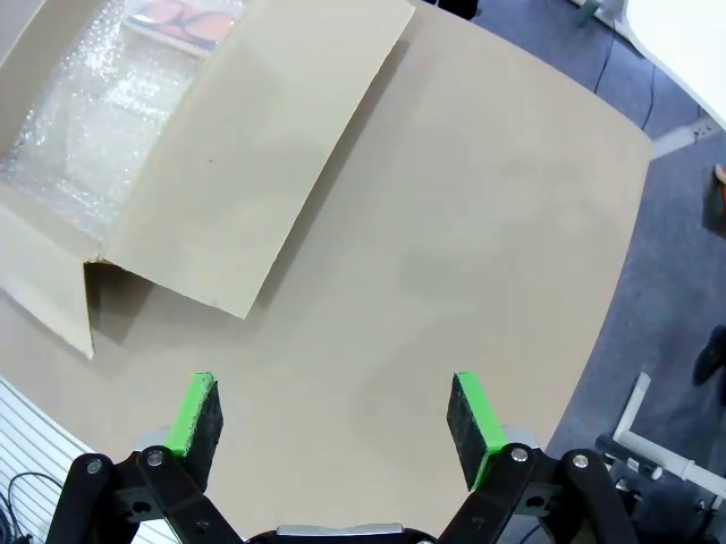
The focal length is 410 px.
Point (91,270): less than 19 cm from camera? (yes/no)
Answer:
No.
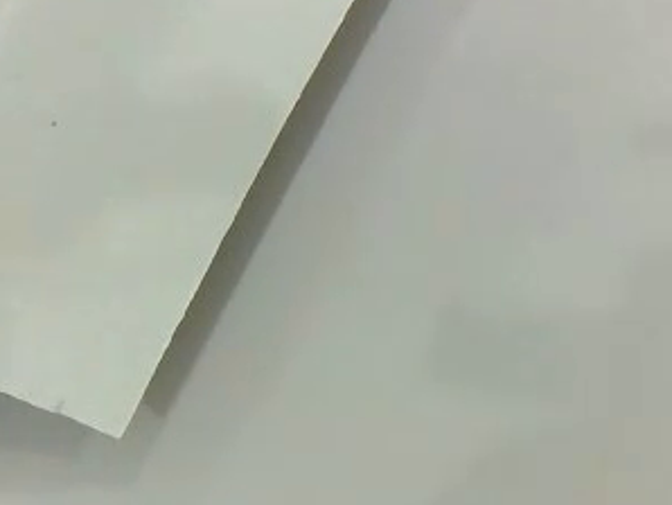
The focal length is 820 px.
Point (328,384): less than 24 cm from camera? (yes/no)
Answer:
No.
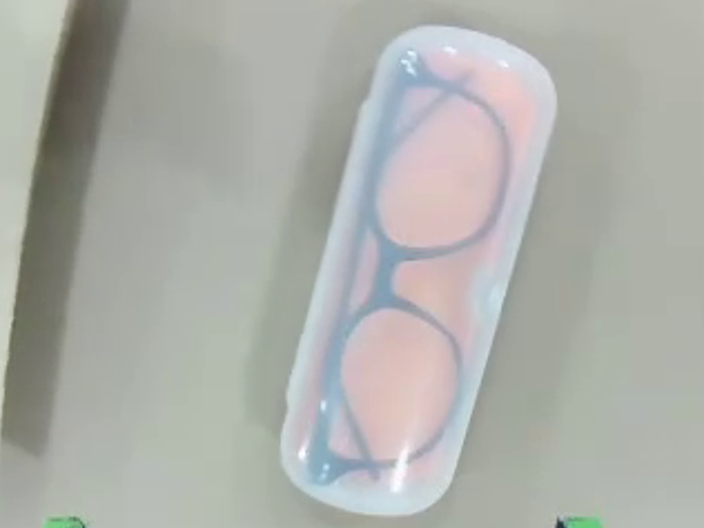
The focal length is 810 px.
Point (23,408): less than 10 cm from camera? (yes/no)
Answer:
No.
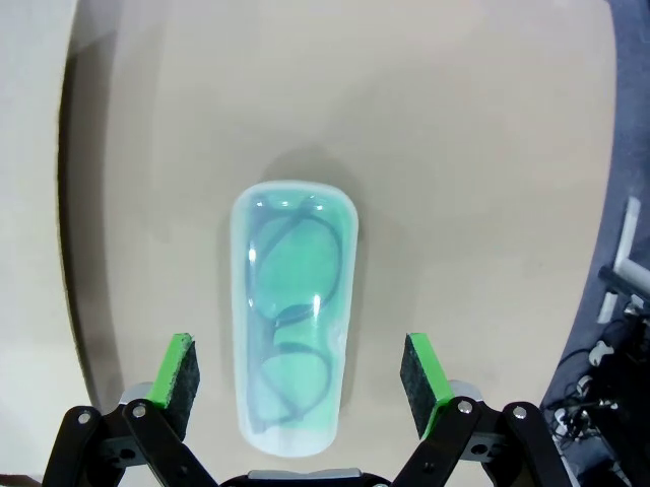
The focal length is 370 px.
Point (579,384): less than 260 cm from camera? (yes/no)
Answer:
Yes.
